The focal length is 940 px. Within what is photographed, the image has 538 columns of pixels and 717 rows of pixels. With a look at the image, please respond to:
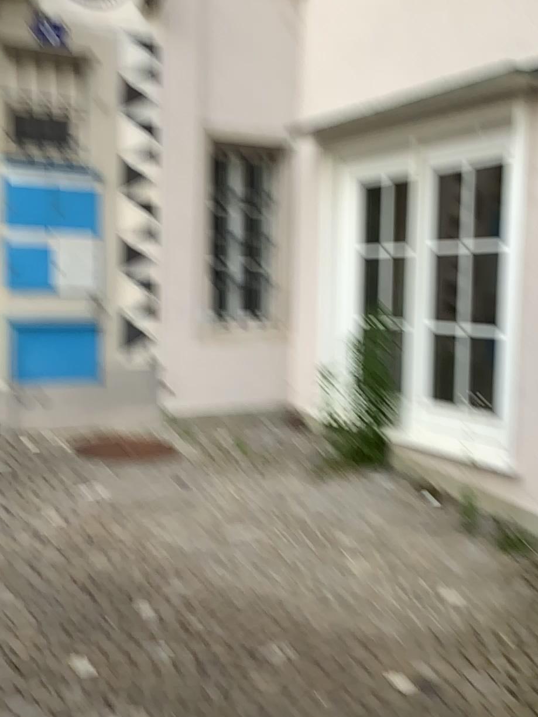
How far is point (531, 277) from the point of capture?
468 cm

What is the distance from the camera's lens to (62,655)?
321 centimetres

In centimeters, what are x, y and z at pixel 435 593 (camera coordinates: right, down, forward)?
(70, 99, 390)

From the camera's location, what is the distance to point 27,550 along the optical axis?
4118 millimetres

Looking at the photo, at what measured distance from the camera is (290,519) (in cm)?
472

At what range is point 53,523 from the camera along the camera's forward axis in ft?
14.7

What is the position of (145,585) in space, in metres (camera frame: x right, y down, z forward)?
(-0.50, 0.92, 3.83)

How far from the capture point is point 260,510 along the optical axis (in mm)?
4836

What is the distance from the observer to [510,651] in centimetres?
344

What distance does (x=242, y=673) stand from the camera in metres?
3.16

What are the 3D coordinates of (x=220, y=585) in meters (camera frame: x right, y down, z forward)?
(-0.20, 0.94, 3.87)

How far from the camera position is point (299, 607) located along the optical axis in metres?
3.70
